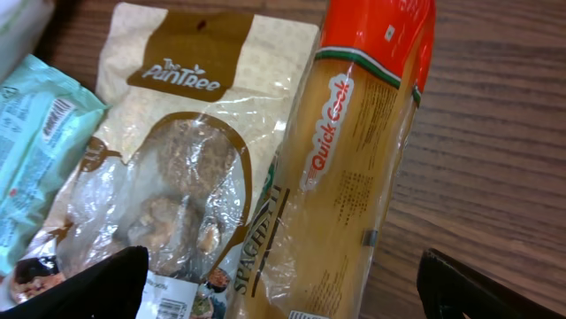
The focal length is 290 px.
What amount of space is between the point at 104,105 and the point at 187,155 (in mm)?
74

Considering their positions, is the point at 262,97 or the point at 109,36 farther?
the point at 109,36

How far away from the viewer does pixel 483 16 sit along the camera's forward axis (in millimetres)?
172

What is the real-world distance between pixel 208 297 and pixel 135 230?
59 mm

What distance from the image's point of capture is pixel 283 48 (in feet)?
0.57

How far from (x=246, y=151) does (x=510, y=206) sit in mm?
157

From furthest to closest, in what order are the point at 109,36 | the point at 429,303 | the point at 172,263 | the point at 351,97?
the point at 109,36 > the point at 172,263 > the point at 351,97 > the point at 429,303

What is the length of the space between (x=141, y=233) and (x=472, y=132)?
0.21 meters

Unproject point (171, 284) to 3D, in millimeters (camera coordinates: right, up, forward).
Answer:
(-62, -72, 163)

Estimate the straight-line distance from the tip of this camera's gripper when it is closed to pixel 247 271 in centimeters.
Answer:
4.5

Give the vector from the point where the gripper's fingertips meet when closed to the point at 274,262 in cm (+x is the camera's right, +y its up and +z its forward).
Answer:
(-0.2, -1.3, 3.6)

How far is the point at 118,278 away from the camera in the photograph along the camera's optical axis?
0.08 m

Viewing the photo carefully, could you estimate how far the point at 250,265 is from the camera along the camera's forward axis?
0.435 ft

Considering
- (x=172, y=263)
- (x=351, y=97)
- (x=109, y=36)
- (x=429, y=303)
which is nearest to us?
(x=429, y=303)

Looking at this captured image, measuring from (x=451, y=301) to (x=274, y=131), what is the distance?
0.12m

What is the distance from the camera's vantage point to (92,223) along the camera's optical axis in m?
0.18

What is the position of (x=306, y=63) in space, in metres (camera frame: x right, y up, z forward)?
(0.015, 0.056, 0.169)

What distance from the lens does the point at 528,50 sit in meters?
0.17

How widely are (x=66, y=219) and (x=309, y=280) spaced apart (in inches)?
6.38

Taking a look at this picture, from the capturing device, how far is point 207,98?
0.17m

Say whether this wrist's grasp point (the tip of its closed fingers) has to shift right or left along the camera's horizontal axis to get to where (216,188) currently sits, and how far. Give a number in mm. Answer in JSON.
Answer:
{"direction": "left", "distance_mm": 37}

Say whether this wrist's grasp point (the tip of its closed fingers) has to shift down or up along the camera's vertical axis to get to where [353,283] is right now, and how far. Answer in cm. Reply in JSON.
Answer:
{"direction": "down", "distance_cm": 2.5}

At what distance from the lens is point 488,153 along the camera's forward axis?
168mm

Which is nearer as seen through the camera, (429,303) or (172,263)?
(429,303)

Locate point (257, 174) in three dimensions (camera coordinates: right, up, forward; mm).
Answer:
(-13, -9, 165)

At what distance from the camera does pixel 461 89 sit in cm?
17.2

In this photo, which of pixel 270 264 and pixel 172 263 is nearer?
pixel 270 264
